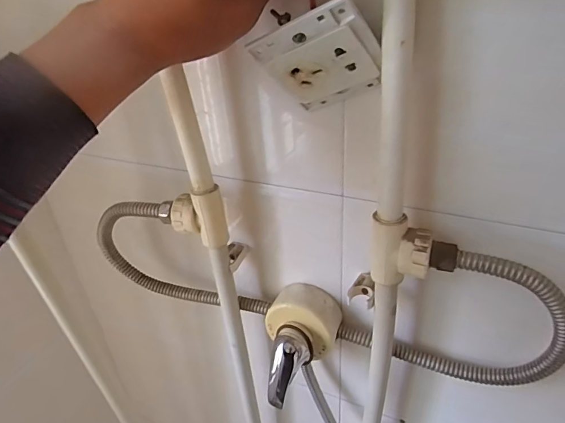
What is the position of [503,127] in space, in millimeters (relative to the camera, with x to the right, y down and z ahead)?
(163, -62, 292)

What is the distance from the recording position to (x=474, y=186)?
0.321m

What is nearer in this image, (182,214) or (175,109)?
(175,109)

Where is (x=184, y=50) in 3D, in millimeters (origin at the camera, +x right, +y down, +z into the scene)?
(-62, -102, 256)

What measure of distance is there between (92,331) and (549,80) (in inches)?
28.11

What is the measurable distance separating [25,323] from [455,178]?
0.601 meters

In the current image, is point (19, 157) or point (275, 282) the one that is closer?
point (19, 157)

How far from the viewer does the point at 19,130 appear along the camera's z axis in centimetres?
22.8

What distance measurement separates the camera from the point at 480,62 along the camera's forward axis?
279 millimetres

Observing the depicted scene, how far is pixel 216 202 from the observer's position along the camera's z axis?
15.33 inches

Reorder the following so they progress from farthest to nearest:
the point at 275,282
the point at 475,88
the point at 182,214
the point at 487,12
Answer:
1. the point at 275,282
2. the point at 182,214
3. the point at 475,88
4. the point at 487,12

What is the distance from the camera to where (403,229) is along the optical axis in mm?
324

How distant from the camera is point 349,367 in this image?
1.620 feet

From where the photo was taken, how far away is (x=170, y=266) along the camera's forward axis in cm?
53.9

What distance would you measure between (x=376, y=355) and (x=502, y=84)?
10.58 inches

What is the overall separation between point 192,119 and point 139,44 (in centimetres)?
12.6

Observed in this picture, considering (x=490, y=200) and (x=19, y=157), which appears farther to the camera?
(x=490, y=200)

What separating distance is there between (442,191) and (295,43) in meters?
0.168

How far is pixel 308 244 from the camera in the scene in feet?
1.394

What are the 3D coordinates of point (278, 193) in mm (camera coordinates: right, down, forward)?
(-4, -19, 407)

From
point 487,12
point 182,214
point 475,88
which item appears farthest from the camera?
point 182,214

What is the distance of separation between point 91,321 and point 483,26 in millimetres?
683

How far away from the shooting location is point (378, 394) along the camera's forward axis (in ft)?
1.389
